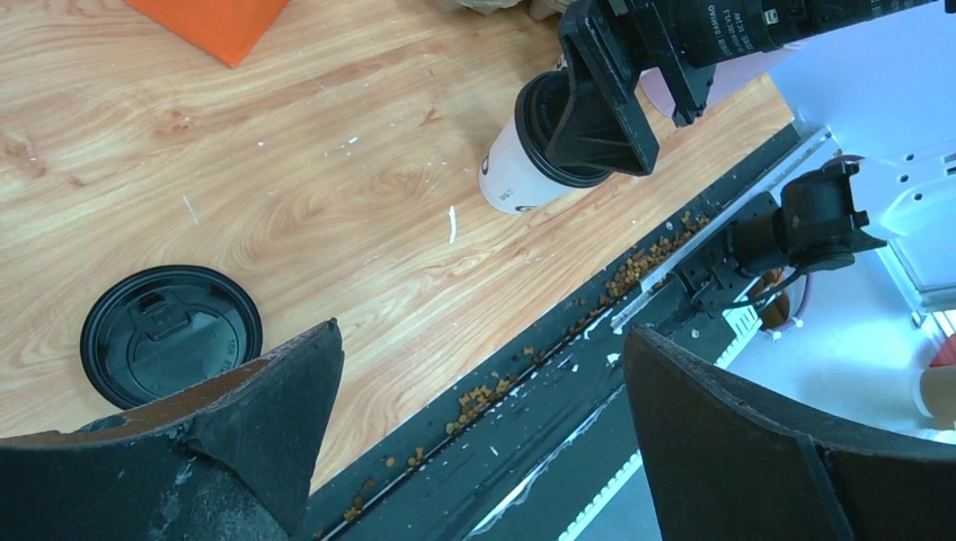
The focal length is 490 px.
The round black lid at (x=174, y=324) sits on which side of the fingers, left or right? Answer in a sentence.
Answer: Relative to the end effector, the round black lid at (x=174, y=324) falls on the left.
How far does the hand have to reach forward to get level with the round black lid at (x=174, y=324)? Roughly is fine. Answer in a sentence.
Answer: The remaining forward travel before the fingers are even with the round black lid at (x=174, y=324) is 3 inches.
